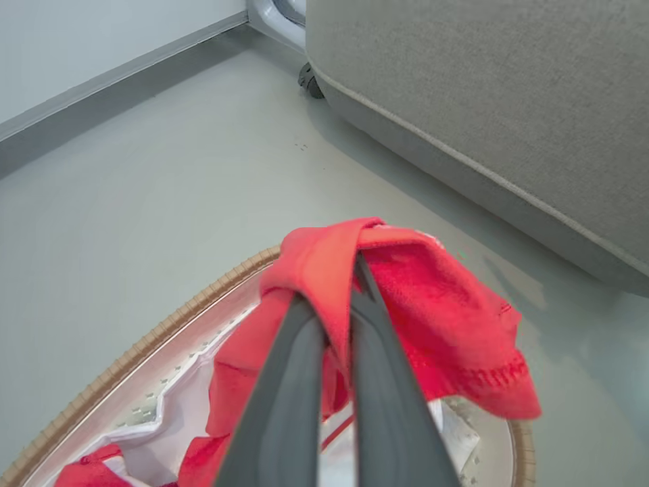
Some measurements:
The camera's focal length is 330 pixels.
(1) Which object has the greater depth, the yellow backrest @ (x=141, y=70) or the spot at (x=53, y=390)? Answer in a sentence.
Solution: I can't spot any yellow backrest.
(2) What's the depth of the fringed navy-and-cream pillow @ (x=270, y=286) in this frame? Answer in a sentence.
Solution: I can't tell, because I don't see any fringed navy-and-cream pillow.
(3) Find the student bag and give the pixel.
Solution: I can't see the student bag here.
